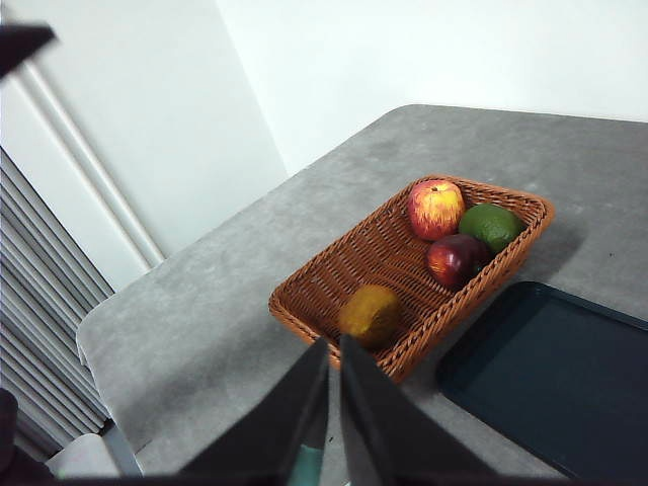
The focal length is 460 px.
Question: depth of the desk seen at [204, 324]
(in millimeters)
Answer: The camera is 613 mm from the desk seen at [204, 324].

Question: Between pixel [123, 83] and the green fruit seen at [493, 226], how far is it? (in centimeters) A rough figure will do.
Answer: ~114 cm

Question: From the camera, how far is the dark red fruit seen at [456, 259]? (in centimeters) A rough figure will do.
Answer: Maybe 47 cm.

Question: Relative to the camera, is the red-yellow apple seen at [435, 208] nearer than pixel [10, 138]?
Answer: Yes.

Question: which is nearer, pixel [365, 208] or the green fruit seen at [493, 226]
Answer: It looks like the green fruit seen at [493, 226] is nearer.

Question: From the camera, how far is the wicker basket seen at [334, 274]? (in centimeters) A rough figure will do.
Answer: Close to 56 cm.

